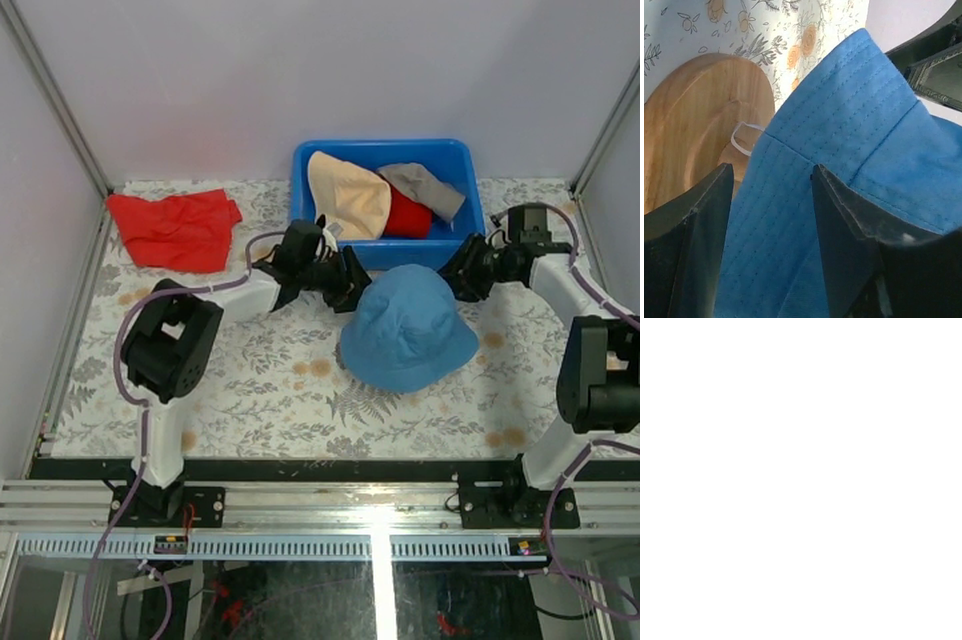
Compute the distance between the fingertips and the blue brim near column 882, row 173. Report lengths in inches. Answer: ~2.1 inches.
